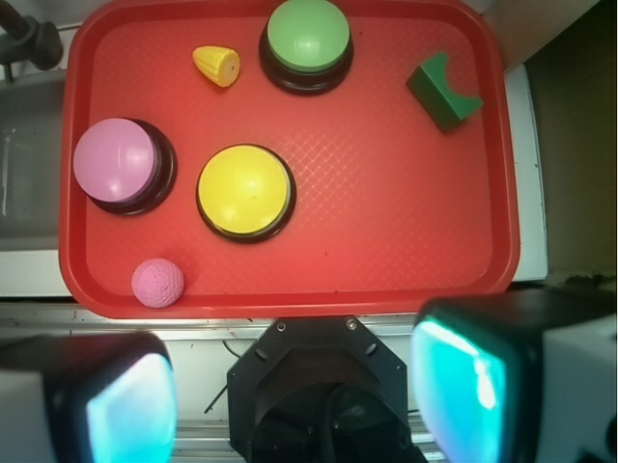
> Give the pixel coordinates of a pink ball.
x=157, y=283
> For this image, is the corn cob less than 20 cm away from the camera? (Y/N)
N
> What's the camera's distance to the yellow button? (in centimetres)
25.4
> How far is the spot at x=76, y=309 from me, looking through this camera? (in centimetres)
28.2
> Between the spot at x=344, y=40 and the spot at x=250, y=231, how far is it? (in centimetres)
18.2
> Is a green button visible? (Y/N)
Y
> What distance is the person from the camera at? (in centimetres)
Not in frame
